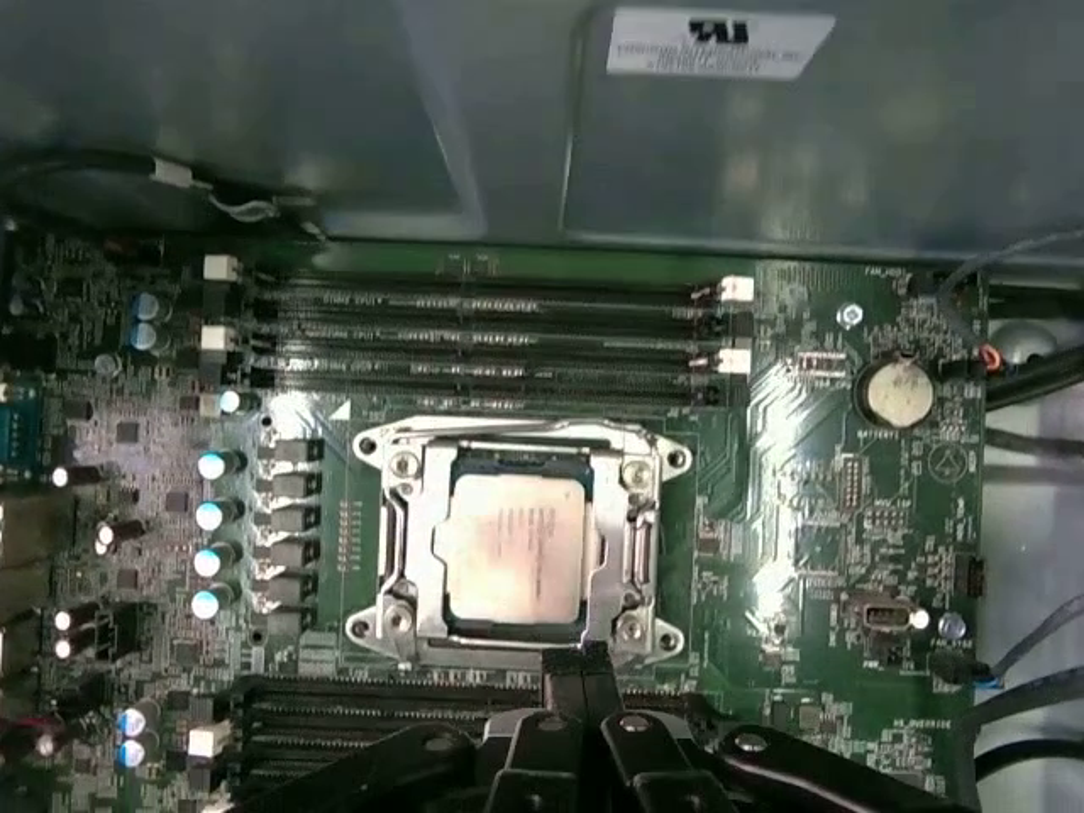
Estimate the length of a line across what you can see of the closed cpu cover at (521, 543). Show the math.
Real span ~ 8.2 cm
Opposite edges: (380, 538), (655, 549)
Span in the image = sqrt((655 - 380)**2 + (549 - 538)**2) = 275 px
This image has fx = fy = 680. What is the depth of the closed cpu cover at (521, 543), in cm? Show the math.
Depth = focal length * real span / span in the image = 680 * 8.2 / 275 = 20.3 cm
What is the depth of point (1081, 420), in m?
0.223
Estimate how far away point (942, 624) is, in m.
0.204
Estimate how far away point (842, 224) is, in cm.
17.8
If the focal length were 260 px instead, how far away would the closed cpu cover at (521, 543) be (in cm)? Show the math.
Depth = focal length * real span / span in the image = 260 * 8.2 / 275 = 7.8 cm
